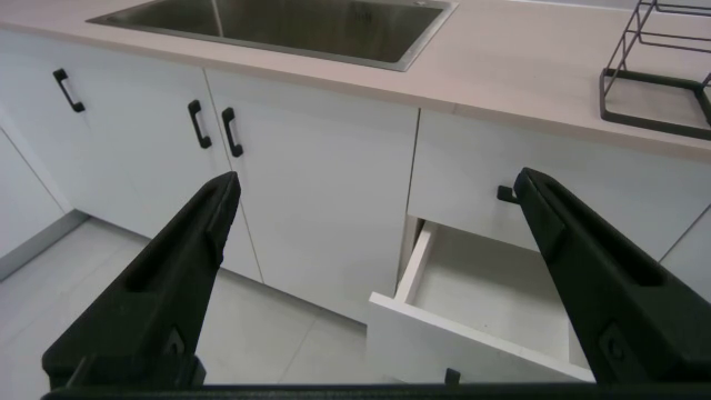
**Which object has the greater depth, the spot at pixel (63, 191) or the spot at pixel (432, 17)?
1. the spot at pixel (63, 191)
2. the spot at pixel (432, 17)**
1.

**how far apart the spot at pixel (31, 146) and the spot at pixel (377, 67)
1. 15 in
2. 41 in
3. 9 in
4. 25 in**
2.

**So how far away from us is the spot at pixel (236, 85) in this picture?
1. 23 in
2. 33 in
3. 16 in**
1.

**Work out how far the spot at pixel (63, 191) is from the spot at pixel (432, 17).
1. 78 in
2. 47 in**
2.

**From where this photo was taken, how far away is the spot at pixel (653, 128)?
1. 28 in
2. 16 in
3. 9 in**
2.

